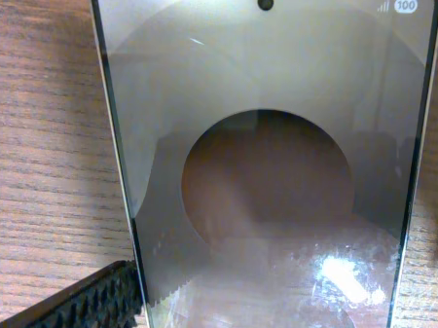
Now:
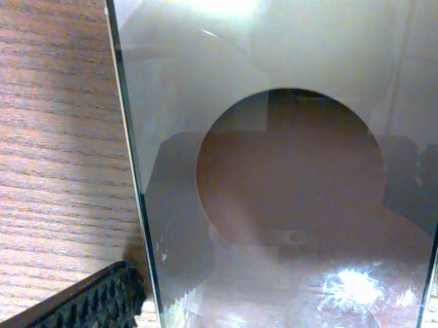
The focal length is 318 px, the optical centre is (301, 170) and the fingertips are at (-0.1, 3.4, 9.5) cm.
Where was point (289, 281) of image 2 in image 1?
[269, 284]
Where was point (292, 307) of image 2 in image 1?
[273, 307]
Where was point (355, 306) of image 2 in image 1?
[331, 305]
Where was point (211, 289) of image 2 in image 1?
[196, 292]
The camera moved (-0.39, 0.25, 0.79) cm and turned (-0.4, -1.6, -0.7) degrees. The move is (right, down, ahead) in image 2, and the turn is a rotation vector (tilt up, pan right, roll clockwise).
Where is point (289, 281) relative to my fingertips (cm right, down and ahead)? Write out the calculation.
Same point in image 1: (269, 284)
Lens distortion: small
Without the rotation = (269, 284) rotated by (0.4, 1.6, 0.7) degrees = (277, 281)
Disparity in x = 277 - 289 = -12 px
Pixels from centre = 277 - 301 = -24 px
Depth = (focal length · move right - pixels from centre · move ahead) / disparity = (318 · (-0.39) - (-24) · 0.79) / (-12) = (-124.02 - (-18.96)) / (-12) = -105.06 / (-12) = 8.8 cm
Right of the camera = (x - centre x) · depth / focal length = (289 - 301) · 8.8 / 318 = -0.3 cm
Down from the camera = (y - centre y) · depth / focal length = (281 - 170) · 8.8 / 318 = 3.1 cm
From the fingertips = (right, down, depth) - fingertips = (-0.3, 3.1, 8.8) - (-0.1, 3.4, 9.5) = (-0.2, -0.3, -0.7) cm
Between the fingers? yes
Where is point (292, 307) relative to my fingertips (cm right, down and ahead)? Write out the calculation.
Same point in image 1: (273, 307)
Lens distortion: small
Without the rotation = (273, 307) rotated by (0.4, 1.6, 0.7) degrees = (280, 304)
Disparity in x = 280 - 292 = -12 px
Pixels from centre = 280 - 301 = -21 px
Depth = (focal length · move right - pixels from centre · move ahead) / disparity = (318 · (-0.39) - (-21) · 0.79) / (-12) = (-124.02 - (-16.59)) / (-12) = -107.43 / (-12) = 9.0 cm
Right of the camera = (x - centre x) · depth / focal length = (292 - 301) · 9.0 / 318 = -0.3 cm
Down from the camera = (y - centre y) · depth / focal length = (307 - 170) · 9.0 / 318 = 3.9 cm
From the fingertips = (right, down, depth) - fingertips = (-0.3, 3.9, 9.0) - (-0.1, 3.4, 9.5) = (-0.2, 0.5, -0.5) cm
Between the fingers? yes
